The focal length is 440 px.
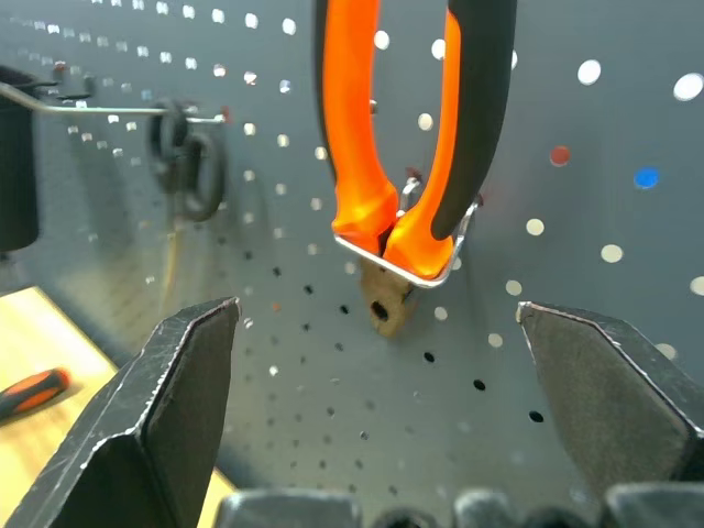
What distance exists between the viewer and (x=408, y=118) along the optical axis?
0.519 feet

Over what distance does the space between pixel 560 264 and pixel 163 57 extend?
8.90 inches

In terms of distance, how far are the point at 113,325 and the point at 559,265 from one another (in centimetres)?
41.8

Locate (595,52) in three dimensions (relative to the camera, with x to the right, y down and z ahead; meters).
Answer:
(0.069, -0.059, 0.119)

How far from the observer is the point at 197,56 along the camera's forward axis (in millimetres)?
219

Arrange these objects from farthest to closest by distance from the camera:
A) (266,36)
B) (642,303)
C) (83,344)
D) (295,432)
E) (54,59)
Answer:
(83,344) > (54,59) > (295,432) > (266,36) > (642,303)

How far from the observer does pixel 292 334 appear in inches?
9.55

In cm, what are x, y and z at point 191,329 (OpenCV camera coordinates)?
(-2.8, 1.2, 7.7)

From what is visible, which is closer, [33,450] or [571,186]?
[571,186]

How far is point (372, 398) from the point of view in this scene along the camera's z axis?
0.22 m

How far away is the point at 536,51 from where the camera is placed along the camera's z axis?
128mm

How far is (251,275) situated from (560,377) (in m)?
0.19

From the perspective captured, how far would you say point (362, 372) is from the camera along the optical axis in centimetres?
21.7

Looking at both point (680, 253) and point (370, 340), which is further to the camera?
point (370, 340)

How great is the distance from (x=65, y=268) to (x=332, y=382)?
1.271 ft

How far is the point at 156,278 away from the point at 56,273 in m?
0.26

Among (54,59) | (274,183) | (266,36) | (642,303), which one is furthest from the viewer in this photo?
(54,59)

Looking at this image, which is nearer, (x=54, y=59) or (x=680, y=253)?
(x=680, y=253)

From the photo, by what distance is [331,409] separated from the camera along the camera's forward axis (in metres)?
0.24

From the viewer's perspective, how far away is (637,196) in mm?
125

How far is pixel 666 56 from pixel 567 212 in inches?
1.86

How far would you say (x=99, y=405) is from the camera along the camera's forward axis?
6.2 centimetres

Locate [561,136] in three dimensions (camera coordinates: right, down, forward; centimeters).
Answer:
(6.5, -3.8, 13.1)
